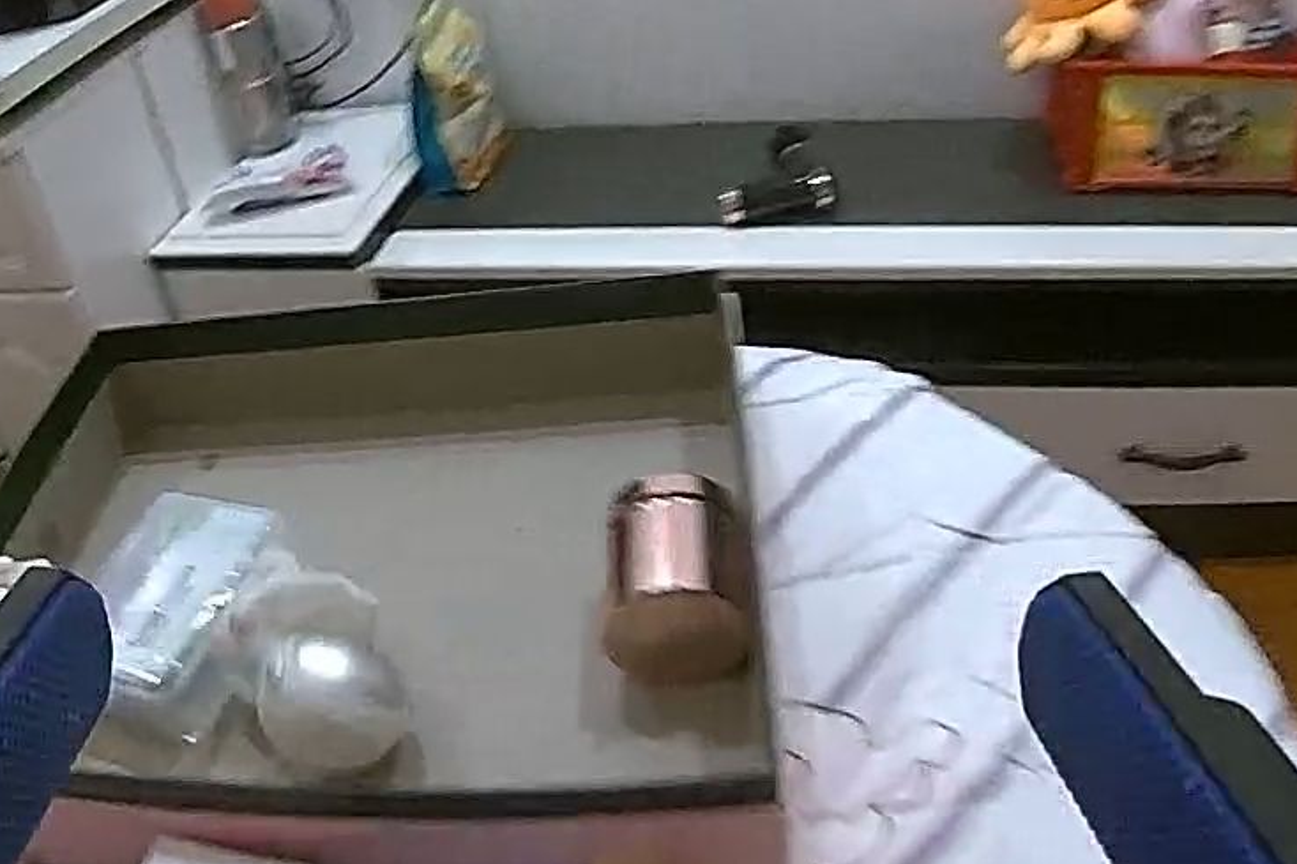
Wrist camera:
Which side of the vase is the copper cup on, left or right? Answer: right
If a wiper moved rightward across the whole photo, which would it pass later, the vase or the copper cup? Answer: the copper cup
